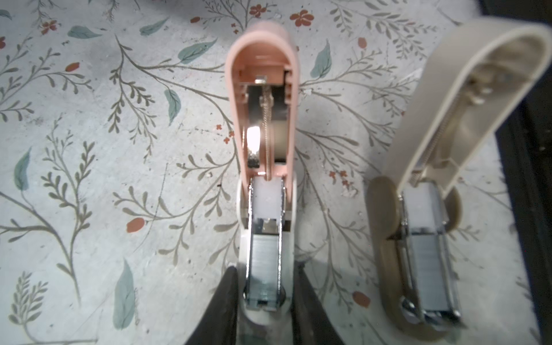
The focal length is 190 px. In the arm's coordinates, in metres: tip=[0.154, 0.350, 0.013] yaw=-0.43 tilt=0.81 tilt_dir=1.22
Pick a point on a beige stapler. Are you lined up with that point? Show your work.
Beige stapler: pixel (439, 98)
Where the gripper would land if lowered vertically: (263, 278)
Gap right in the image ~ 0.058 m
Gap up in the image ~ 0.053 m
Image right, in the arm's axes = (cos(yaw), sin(yaw)) = (cos(-0.43), sin(-0.43)) = (0.909, -0.417)
Image up, in the arm's axes = (-sin(yaw), cos(yaw)) = (0.417, 0.909)
Move = gap right * image right + gap up * image up = 0.058 * (0.909, -0.417) + 0.053 * (0.417, 0.909) = (0.075, 0.024) m
Goal = tip + move = (0.154, 0.350) + (0.075, 0.024) = (0.229, 0.374) m
Length of the move = sqrt(0.075**2 + 0.024**2) = 0.079 m
Lined up (within 0.02 m)? 0.079 >= 0.02, so no
